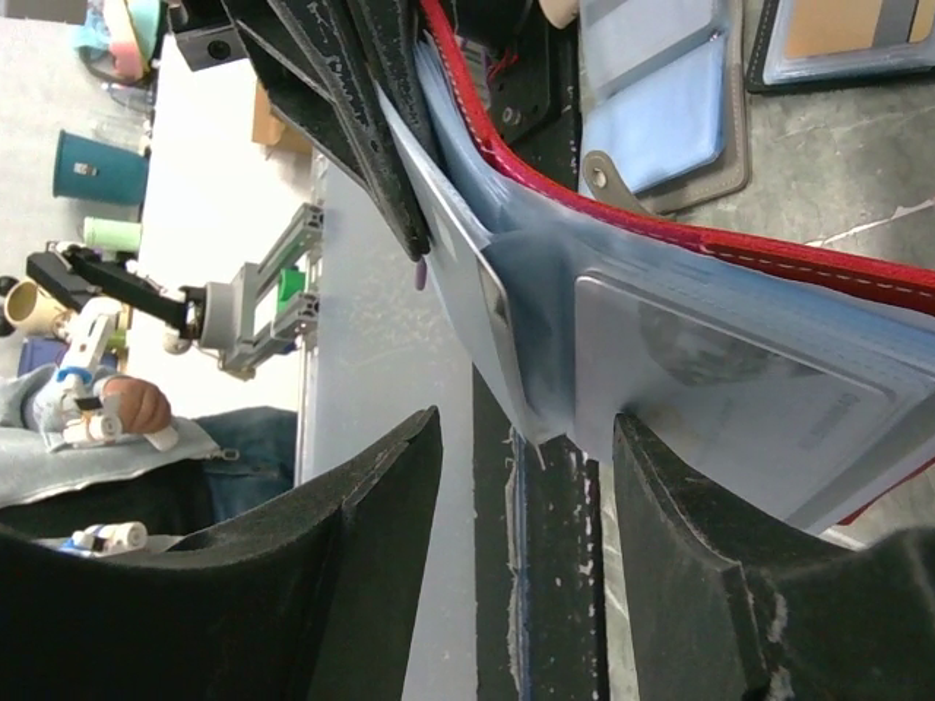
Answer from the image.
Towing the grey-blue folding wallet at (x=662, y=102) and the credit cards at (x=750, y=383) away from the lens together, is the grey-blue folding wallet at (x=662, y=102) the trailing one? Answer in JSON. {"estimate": "no"}
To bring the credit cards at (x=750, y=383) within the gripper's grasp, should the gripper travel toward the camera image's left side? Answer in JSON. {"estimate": "no"}
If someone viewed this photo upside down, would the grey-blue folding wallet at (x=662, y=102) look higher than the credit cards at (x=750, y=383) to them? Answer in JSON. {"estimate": "no"}
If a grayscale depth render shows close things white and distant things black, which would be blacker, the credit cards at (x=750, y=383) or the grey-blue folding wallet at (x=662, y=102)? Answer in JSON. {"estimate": "the grey-blue folding wallet"}
